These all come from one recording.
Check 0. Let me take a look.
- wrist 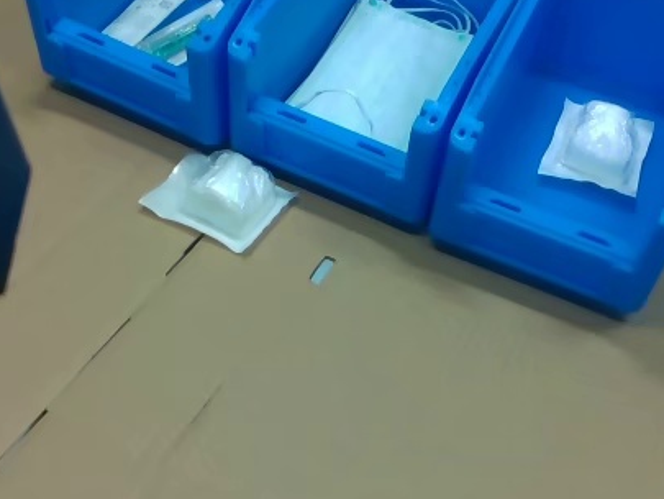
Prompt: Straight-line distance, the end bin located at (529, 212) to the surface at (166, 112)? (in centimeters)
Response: About 26.6 cm apart.

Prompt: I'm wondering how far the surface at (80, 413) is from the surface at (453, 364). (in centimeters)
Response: roughly 22.7 cm

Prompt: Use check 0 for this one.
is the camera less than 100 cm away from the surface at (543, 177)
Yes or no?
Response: Yes.

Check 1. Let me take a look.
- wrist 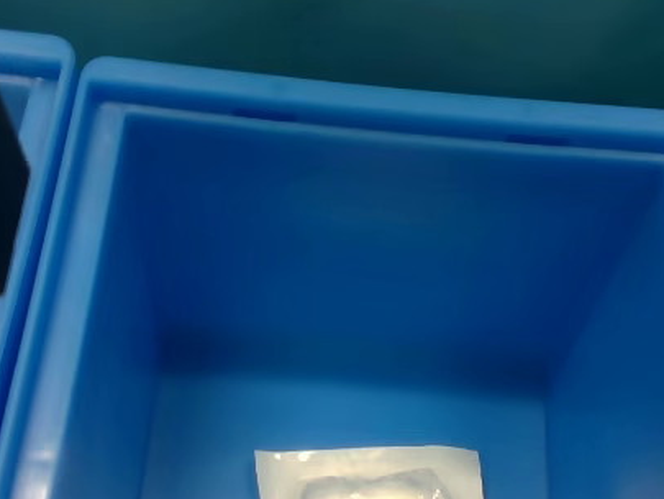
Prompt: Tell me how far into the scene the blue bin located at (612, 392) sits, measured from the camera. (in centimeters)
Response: Roughly 26.9 cm.

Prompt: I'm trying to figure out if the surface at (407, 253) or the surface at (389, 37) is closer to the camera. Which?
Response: The surface at (407, 253) is the nearer one.

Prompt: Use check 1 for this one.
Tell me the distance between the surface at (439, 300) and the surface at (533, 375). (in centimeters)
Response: Approximately 5.4 cm.

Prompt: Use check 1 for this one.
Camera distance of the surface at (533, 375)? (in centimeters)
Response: Depth: 33.4 cm.

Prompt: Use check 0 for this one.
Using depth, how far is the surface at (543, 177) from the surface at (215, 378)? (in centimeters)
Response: I get 29.8 cm.

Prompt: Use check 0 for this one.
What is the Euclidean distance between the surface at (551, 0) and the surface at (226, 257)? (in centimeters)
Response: ~31.1 cm

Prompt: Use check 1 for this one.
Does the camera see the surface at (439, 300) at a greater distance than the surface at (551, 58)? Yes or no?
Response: No.

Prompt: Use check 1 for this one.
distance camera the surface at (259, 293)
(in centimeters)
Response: Looks like 30.3 cm.

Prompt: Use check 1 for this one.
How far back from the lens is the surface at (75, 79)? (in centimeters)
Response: Looks like 23.9 cm.

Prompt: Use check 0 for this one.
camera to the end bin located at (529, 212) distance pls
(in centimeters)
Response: It's 65.1 cm away.

